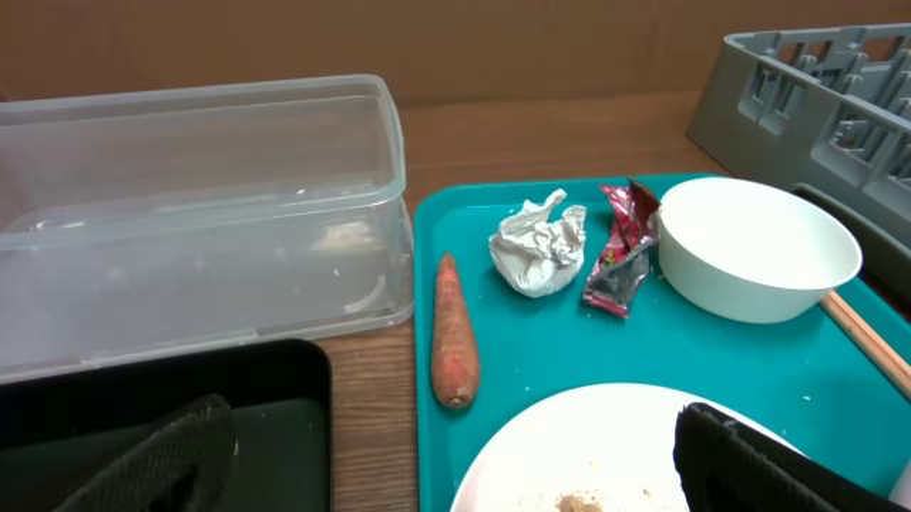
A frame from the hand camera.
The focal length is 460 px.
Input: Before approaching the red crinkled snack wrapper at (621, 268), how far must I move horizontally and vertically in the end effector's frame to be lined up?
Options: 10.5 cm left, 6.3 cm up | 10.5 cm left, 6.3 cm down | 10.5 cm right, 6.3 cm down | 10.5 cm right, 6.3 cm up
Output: 10.5 cm right, 6.3 cm down
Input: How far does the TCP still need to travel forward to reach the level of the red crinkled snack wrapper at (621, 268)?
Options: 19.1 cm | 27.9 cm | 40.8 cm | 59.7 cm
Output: 19.1 cm
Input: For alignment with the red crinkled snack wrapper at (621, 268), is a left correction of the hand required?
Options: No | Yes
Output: No
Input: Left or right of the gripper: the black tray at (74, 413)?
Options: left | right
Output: left
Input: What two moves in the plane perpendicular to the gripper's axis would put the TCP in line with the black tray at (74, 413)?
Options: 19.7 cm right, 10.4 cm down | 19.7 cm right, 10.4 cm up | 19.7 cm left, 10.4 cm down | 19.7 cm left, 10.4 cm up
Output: 19.7 cm left, 10.4 cm down
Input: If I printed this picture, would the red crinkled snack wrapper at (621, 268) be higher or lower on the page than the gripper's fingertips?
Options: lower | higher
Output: higher
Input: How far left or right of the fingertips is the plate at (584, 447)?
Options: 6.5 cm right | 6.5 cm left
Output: 6.5 cm right
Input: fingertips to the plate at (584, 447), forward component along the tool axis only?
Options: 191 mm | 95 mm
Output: 95 mm
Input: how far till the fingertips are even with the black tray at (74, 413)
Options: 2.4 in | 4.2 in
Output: 4.2 in
